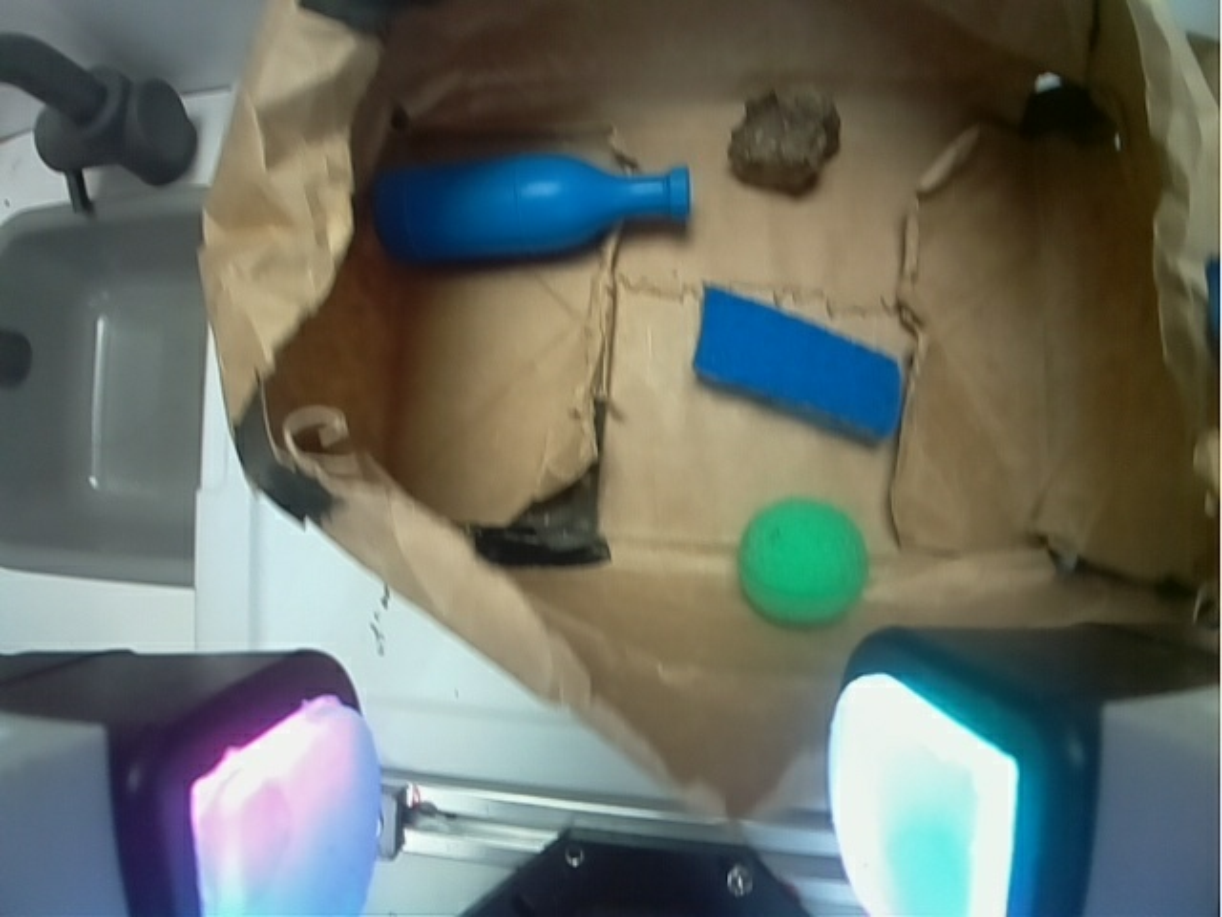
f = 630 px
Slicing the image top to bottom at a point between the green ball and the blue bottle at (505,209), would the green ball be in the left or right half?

right

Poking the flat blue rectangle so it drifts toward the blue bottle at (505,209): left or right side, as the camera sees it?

right

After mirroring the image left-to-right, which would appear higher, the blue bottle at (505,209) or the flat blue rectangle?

the blue bottle

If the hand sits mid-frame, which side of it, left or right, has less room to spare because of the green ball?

right

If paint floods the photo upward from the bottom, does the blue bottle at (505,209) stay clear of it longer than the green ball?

yes

